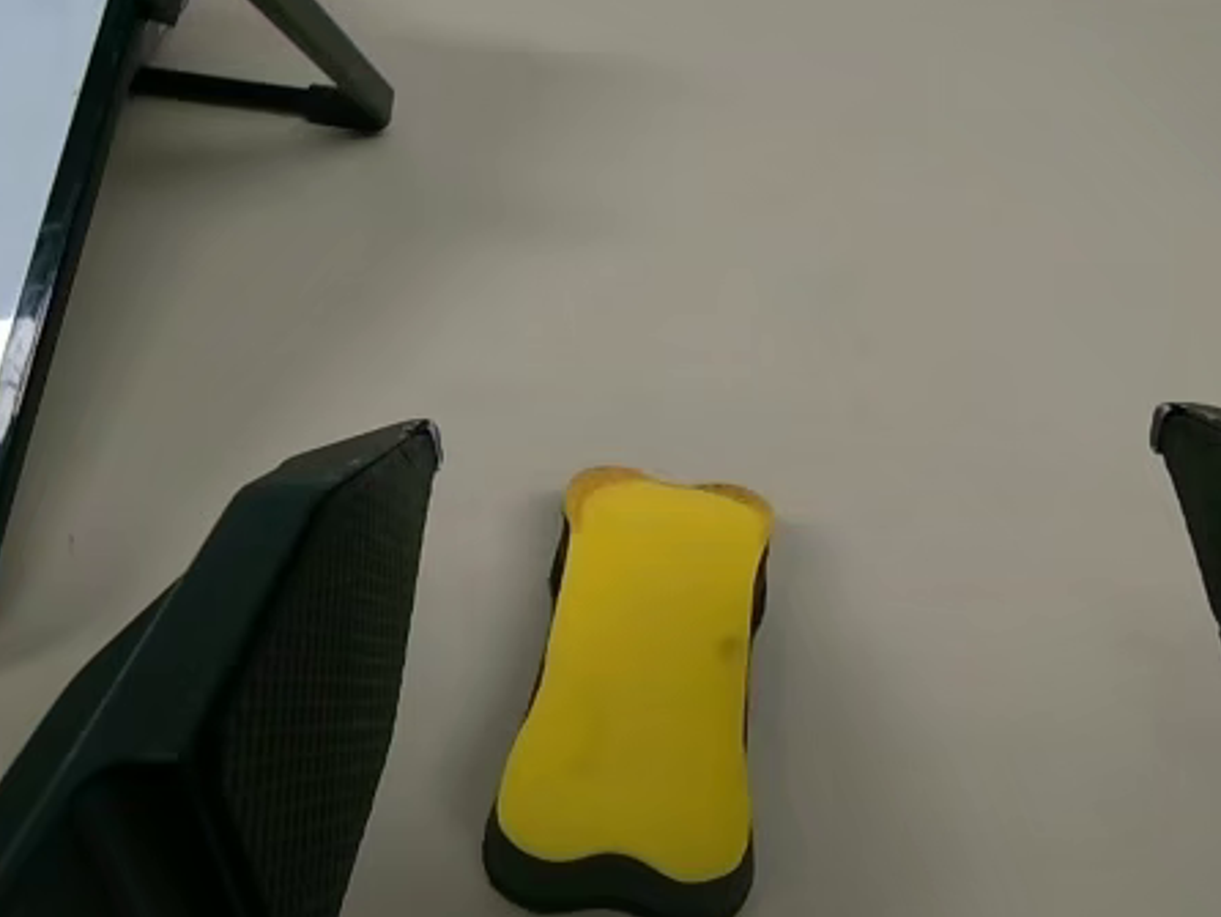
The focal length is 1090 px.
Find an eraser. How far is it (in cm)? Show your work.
Position in the image: (636, 696)
Endpoints: (610, 911), (673, 483)
Apparent size = √((673 − 610)² + (911 − 483)²) = 433 px
True size ≈ 6.4 cm
Distance from the camera = focal length × true size / apparent size = 1090 × 6.4 / 433 = 16.1 cm
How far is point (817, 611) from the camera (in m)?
0.191
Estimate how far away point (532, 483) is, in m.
0.207
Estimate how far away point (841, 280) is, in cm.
26.7
